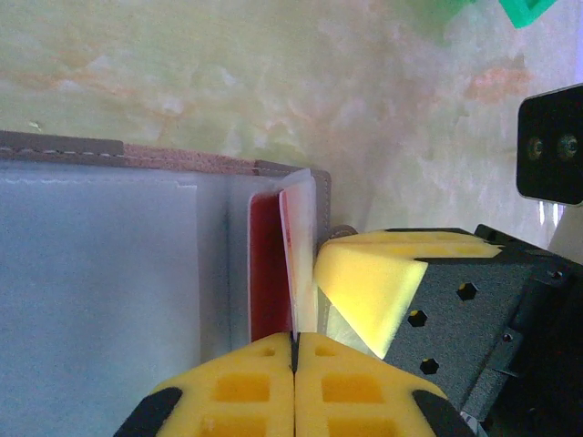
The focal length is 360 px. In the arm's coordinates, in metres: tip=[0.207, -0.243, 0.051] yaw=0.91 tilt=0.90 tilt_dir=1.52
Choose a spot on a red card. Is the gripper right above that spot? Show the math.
Red card: pixel (269, 264)
Spot straight below the gripper: (243, 311)
Gap right in the image ≈ 0.008 m
Gap up in the image ≈ 0.014 m
Image right, in the arm's axes = (cos(yaw), sin(yaw)) = (cos(0.91), sin(0.91)) = (0.614, 0.790)
Image up, in the arm's axes = (-sin(yaw), cos(yaw)) = (-0.790, 0.614)
Move = gap right * image right + gap up * image up = 0.008 * (0.614, 0.790) + 0.014 * (-0.790, 0.614) = (-0.006, 0.015) m
Goal = tip + move = (0.207, -0.243) + (-0.006, 0.015) = (0.201, -0.228) m
Length of the move = sqrt((-0.006)^2 + 0.015^2) = 0.016 m
Lined up (within 0.02 m)? 0.016 < 0.02, so yes
